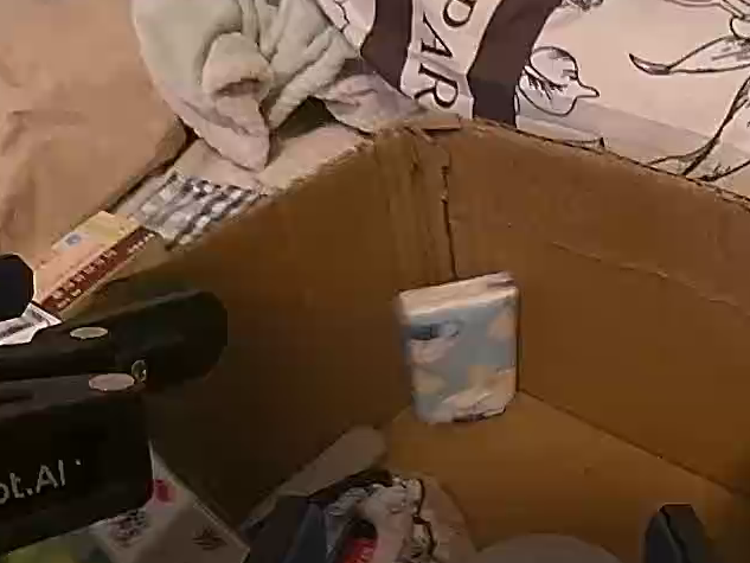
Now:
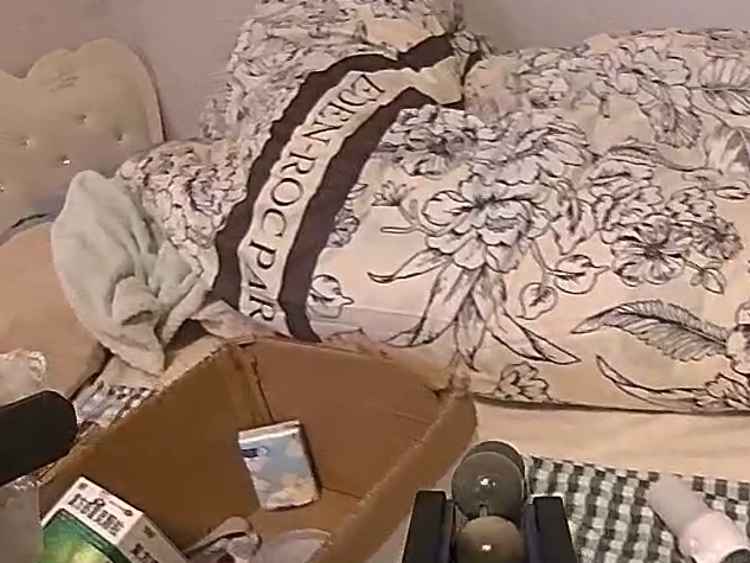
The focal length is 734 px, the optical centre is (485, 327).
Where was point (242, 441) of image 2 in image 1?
[409, 309]
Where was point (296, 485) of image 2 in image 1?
[489, 383]
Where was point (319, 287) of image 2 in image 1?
[542, 65]
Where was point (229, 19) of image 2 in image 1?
out of view
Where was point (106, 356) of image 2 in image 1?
[186, 138]
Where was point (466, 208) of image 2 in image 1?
out of view
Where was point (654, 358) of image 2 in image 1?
out of view
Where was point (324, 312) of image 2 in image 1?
[545, 104]
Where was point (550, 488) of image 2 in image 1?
out of view
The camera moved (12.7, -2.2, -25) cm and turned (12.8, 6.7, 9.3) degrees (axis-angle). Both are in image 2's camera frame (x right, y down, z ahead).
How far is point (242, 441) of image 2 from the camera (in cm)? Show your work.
Same point in image 1: (409, 309)
Lens distortion: too large to triangulate
Depth by eye ≈ 56.7 cm
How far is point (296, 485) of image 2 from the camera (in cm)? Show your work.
Same point in image 1: (489, 383)
Lens distortion: too large to triangulate
Depth by eye ≈ 59.1 cm
